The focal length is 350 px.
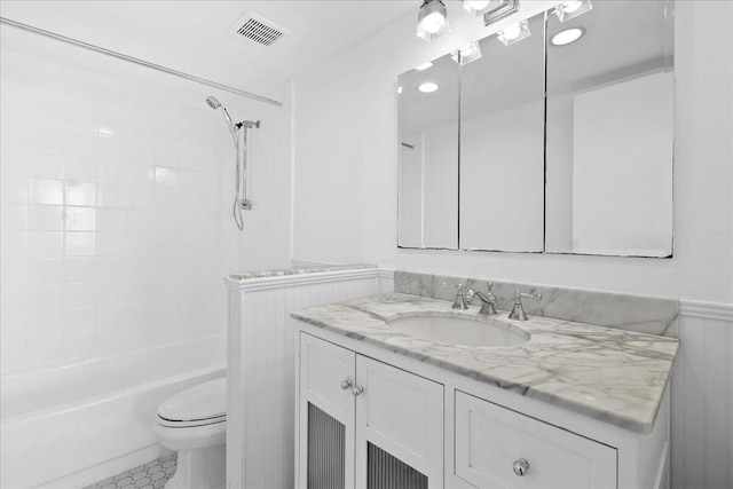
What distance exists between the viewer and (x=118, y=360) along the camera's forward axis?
7.58 feet

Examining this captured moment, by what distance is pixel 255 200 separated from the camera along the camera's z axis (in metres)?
2.69

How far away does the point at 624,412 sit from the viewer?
558 mm

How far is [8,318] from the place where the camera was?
6.49 feet

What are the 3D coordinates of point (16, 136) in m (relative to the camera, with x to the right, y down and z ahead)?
(-2.01, -0.62, 1.99)

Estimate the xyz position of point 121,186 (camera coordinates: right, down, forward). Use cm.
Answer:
(-166, -40, 236)

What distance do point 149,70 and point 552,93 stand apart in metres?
2.31

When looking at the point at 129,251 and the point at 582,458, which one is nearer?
the point at 582,458

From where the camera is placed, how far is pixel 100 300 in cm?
228

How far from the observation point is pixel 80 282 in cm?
221

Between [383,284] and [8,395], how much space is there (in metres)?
2.16

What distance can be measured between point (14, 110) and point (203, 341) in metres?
1.84

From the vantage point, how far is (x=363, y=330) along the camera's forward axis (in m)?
1.04

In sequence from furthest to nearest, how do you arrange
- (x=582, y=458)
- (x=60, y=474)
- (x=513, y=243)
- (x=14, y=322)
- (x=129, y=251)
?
(x=129, y=251), (x=14, y=322), (x=60, y=474), (x=513, y=243), (x=582, y=458)

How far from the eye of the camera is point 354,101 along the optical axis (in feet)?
6.31

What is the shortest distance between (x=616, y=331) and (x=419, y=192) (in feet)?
2.99

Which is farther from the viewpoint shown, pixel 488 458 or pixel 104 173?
pixel 104 173

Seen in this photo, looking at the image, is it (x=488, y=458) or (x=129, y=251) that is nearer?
(x=488, y=458)

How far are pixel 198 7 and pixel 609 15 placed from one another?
167 cm

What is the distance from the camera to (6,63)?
1.96 metres

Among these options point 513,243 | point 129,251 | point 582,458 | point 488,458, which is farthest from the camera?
point 129,251

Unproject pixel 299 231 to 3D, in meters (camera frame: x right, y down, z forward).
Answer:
(-0.44, -0.08, 2.30)

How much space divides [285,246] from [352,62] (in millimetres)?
1227
